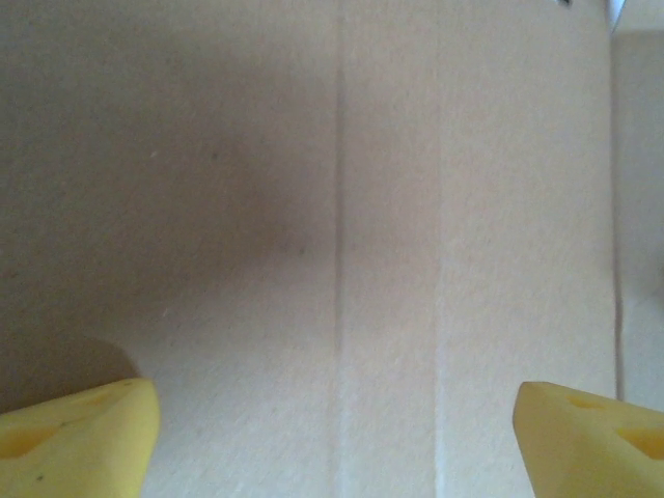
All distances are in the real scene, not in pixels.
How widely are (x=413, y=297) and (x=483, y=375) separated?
2.33 inches

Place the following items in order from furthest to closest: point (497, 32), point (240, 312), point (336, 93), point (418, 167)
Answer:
point (497, 32) → point (418, 167) → point (336, 93) → point (240, 312)

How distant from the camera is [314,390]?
0.423 ft

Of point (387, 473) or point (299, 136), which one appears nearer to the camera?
point (299, 136)

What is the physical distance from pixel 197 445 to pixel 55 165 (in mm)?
76

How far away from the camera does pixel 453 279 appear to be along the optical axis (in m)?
0.17

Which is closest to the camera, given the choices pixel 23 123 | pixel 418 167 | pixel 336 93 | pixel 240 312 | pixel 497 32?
pixel 23 123

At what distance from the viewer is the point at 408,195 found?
0.15m

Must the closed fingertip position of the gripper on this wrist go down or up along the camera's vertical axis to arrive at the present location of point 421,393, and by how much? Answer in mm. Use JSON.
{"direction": "down", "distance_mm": 21}

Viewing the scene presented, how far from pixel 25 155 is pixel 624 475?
124mm

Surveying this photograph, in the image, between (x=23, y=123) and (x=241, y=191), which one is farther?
(x=241, y=191)

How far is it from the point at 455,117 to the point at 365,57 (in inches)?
2.06

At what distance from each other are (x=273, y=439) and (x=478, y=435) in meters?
0.11

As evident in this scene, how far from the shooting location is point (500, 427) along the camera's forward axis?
7.45 inches

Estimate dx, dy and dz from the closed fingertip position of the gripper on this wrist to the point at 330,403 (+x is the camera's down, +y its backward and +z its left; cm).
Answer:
(1.5, -3.9, 0.1)

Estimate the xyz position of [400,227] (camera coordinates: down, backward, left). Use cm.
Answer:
(-0.9, -15.3, -2.6)

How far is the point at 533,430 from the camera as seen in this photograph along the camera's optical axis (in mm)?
87

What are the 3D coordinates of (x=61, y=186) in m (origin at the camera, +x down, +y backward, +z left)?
(-0.014, -0.089, 0.059)

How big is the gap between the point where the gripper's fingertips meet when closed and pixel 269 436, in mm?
37

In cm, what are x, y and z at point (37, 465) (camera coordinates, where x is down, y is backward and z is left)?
(3.1, -5.9, 4.2)

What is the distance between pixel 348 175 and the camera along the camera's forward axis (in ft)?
0.45

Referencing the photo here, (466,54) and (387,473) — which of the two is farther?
(466,54)

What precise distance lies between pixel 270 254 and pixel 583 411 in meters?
0.08

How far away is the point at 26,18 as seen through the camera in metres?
0.09

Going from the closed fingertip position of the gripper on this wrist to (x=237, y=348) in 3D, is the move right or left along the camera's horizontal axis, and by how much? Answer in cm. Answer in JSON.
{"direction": "left", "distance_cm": 2.7}

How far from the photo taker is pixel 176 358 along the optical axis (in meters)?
0.10

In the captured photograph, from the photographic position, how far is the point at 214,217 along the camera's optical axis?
11.0cm
